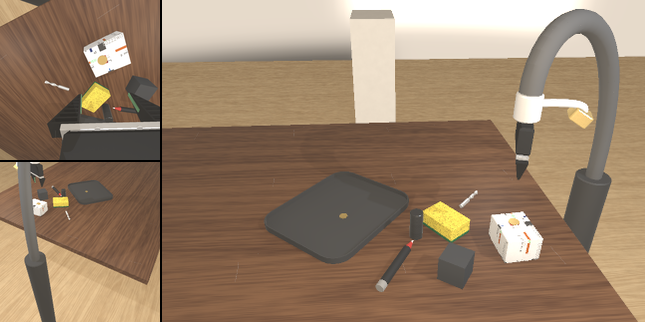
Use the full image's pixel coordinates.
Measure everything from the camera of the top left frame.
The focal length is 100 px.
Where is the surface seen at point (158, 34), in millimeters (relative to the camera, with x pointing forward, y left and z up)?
(240, -198, 114)

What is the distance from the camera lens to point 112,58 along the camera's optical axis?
222 mm

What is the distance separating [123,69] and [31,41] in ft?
0.893

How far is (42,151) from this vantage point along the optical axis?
0.572 m

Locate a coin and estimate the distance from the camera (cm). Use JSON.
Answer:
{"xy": [102, 60], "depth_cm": 22.4}

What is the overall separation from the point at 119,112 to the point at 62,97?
231 mm

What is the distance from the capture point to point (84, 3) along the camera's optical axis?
0.720 feet

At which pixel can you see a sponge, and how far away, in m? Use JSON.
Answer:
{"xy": [95, 97], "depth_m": 0.305}

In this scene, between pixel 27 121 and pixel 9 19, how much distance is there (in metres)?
0.936

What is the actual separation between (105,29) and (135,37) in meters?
0.080

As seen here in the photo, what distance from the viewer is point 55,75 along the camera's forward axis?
12.45 inches

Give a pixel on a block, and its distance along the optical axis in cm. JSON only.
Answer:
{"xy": [141, 87], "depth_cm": 26.0}

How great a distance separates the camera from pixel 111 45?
0.684 ft

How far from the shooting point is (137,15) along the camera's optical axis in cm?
22.3

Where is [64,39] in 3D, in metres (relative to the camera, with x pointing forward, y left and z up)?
(0.260, 0.041, 0.107)

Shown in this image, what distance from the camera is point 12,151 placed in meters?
0.583

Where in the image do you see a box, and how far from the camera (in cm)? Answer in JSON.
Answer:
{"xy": [110, 50], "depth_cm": 21.4}

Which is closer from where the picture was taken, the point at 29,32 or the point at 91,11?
the point at 91,11

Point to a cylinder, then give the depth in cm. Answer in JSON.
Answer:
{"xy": [107, 113], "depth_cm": 32.3}

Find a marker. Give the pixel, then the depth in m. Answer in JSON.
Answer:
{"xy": [125, 109], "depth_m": 0.354}

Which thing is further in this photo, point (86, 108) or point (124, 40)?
point (86, 108)

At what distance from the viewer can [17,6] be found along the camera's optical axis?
2.775ft
